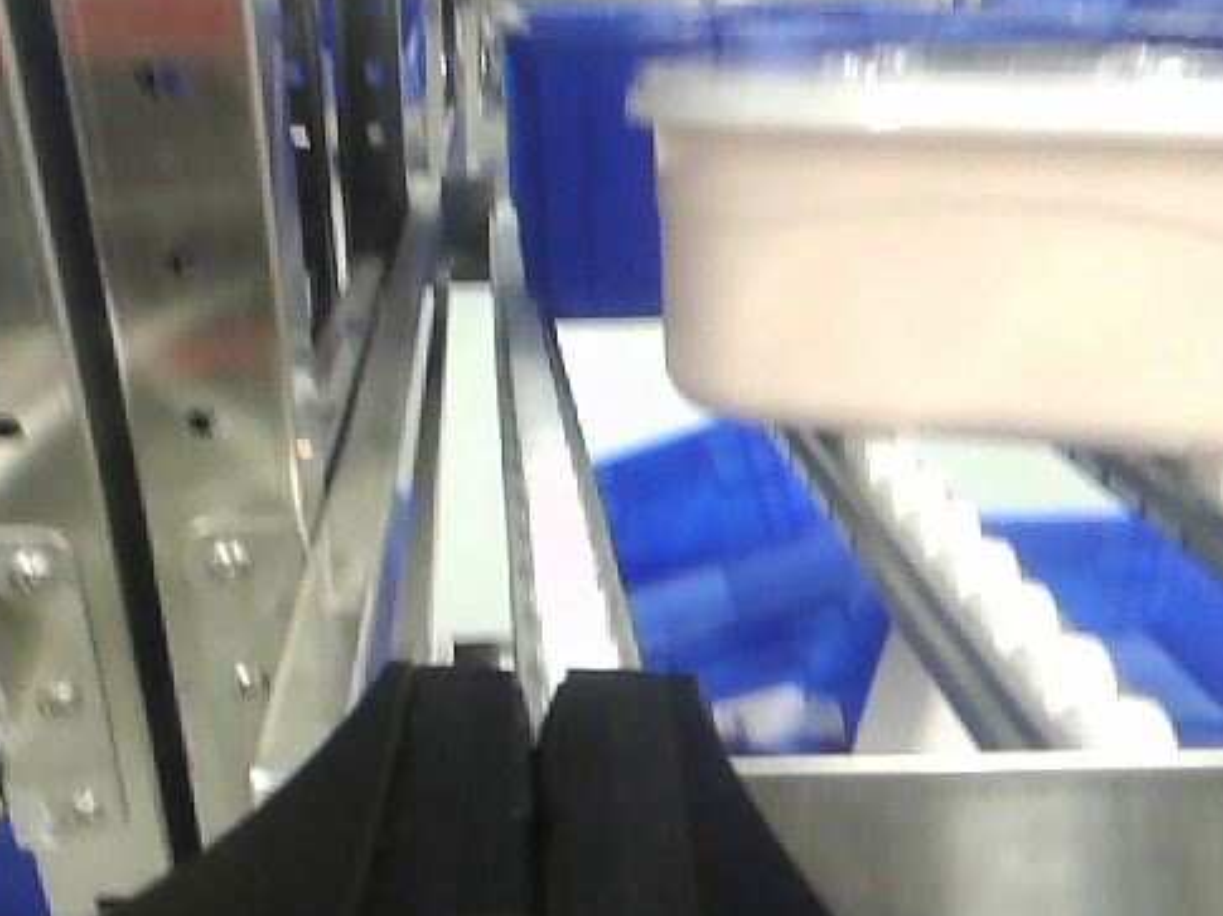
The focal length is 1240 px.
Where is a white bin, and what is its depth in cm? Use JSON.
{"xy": [1078, 251], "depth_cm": 50.4}
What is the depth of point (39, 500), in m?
0.360
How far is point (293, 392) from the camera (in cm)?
35.2
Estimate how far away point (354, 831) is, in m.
0.081
